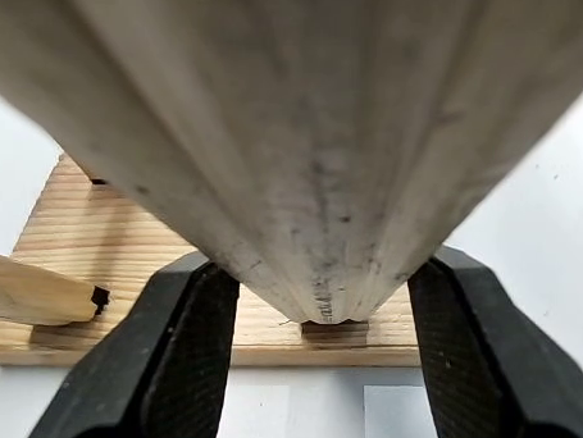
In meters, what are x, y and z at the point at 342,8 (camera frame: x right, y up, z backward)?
(0.004, 0.017, -0.031)

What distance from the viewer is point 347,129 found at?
0.041 meters

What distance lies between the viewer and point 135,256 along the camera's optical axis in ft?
0.677

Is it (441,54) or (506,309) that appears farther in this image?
(506,309)

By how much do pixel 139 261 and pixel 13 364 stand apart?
0.087 metres

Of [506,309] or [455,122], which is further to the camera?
[506,309]

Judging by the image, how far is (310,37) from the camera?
0.108 feet

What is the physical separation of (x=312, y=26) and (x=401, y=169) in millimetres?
21

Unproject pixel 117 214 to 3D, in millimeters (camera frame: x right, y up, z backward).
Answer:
(-97, 2, -223)

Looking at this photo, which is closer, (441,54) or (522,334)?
(441,54)

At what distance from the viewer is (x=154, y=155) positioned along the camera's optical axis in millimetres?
47

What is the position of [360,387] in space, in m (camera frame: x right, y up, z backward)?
(0.032, -0.078, -0.177)

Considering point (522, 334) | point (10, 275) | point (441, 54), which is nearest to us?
point (441, 54)

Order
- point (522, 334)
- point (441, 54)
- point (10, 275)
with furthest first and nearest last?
point (10, 275), point (522, 334), point (441, 54)

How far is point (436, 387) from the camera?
0.246ft

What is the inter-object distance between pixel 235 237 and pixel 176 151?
0.065 feet

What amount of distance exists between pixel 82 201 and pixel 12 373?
97mm

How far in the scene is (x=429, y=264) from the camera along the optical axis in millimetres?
80

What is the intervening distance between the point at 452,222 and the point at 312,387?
0.475 feet

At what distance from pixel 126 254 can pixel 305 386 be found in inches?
4.51

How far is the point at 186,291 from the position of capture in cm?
7.1

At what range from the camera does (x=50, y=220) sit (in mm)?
227

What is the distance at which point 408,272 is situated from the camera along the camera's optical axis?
0.078 m
